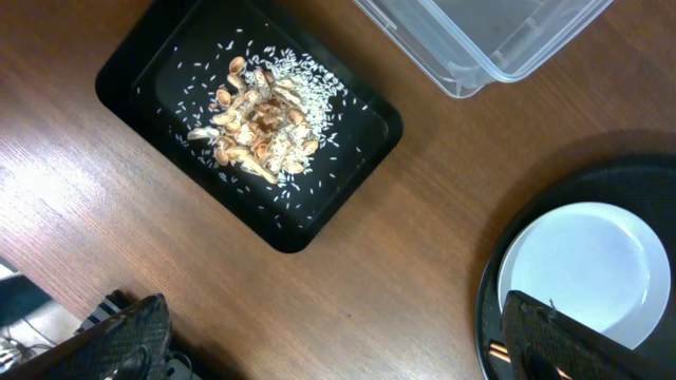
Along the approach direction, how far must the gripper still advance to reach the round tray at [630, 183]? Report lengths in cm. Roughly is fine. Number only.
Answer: 27
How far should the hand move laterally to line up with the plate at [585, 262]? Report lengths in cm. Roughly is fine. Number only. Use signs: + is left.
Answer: -28
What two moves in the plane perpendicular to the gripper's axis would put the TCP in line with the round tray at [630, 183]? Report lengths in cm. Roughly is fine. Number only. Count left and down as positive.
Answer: [-32, 9]
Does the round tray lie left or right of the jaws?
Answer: right
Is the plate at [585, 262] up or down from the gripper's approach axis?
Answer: down
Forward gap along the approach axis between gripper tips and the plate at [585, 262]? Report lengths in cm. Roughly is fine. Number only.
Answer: 24
